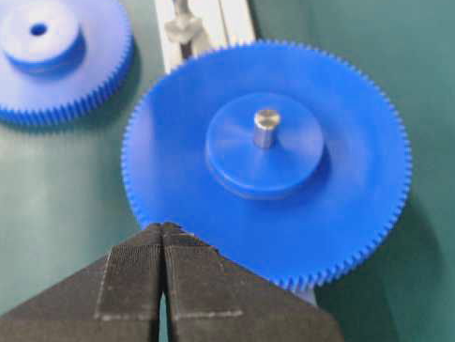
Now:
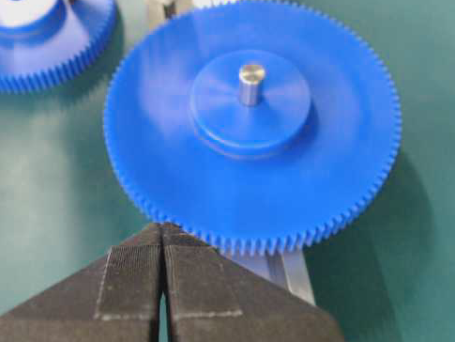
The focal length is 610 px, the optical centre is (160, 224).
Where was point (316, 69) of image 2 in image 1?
[329, 113]
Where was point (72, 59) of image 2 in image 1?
[90, 94]
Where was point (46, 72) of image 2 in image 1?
[65, 106]
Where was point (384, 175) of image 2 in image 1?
[394, 218]
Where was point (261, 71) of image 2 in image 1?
[276, 117]
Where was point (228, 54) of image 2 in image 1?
[244, 97]
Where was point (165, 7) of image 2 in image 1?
[182, 45]
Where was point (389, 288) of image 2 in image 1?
[398, 329]
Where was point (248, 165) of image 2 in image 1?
[261, 207]
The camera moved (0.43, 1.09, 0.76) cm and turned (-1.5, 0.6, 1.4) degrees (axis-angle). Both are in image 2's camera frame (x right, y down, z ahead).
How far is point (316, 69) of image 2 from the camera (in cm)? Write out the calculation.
Match in image 1: (329, 113)
Lens distortion: small
Without the rotation = (329, 113) rotated by (1.5, -0.6, -1.4) degrees = (320, 93)
Parallax in y = 93 - 69 = 24 px
Pixels from centre = 93 - 224 = -131 px
Depth = (focal length × move down - pixels from centre × move ahead) / parallax = (610 × 1.09 - (-131) × 0.76) / 24 = (664.9 - (-99.56)) / 24 = 764.46 / 24 = 31.9 cm
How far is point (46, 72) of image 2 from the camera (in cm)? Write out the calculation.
Match in image 1: (65, 106)
Lens distortion: small
Without the rotation = (65, 106) rotated by (1.5, -0.6, -1.4) degrees = (55, 92)
Parallax in y = 92 - 72 = 20 px
Pixels from centre = 92 - 224 = -132 px
Depth = (focal length × move down - pixels from centre × move ahead) / parallax = (610 × 1.09 - (-132) × 0.76) / 20 = (664.9 - (-100.32)) / 20 = 765.22 / 20 = 38.3 cm
